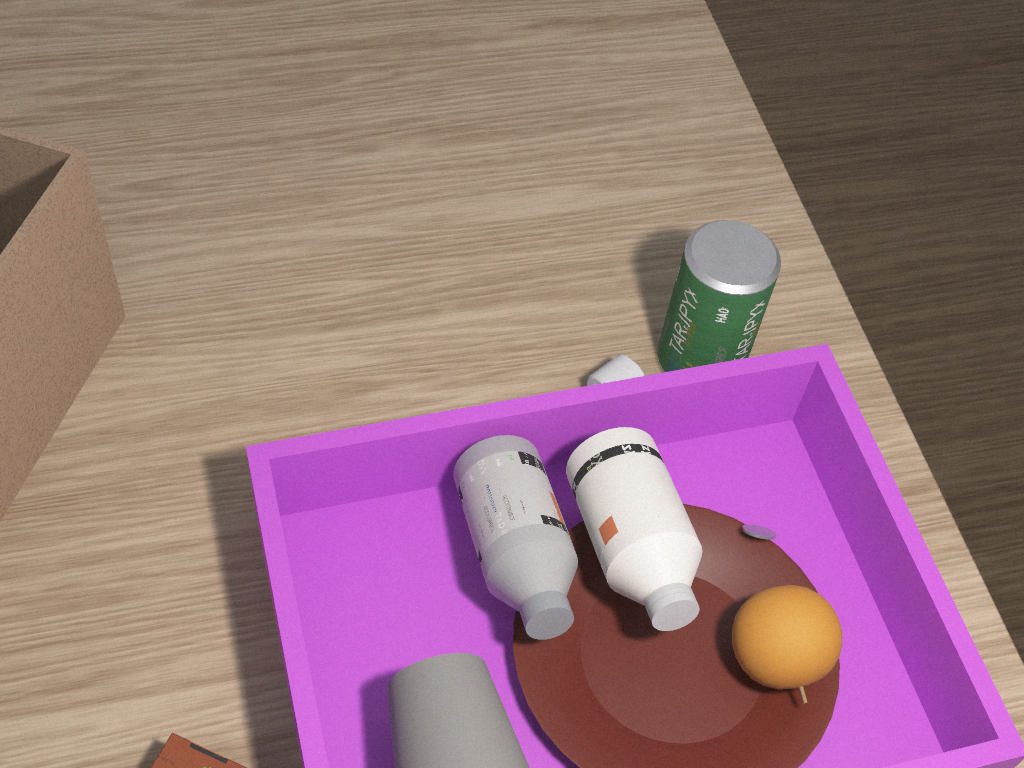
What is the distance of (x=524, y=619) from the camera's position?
32.25 inches

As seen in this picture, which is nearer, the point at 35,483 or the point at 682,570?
the point at 682,570

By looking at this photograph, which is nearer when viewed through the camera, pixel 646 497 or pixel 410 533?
pixel 646 497

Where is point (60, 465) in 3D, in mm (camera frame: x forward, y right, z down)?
(931, -306, 55)

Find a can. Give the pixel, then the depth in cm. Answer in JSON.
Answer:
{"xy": [718, 295], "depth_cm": 91.5}

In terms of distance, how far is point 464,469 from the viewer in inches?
35.07

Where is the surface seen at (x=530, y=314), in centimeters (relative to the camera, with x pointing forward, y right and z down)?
(103.8, 1.4, -5.3)

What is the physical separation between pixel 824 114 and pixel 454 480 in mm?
1795

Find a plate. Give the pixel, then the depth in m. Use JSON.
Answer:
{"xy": [674, 677], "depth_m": 0.868}

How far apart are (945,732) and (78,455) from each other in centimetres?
59.5

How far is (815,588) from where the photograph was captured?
896 mm

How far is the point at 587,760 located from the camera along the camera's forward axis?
818 millimetres

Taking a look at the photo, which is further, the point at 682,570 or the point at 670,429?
the point at 670,429

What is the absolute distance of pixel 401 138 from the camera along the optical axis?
1136 mm

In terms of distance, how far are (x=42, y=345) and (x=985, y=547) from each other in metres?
1.510

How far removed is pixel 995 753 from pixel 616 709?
222 mm

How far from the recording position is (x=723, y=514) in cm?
92.3

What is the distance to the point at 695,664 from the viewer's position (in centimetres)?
87.4

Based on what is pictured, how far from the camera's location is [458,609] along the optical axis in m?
0.888
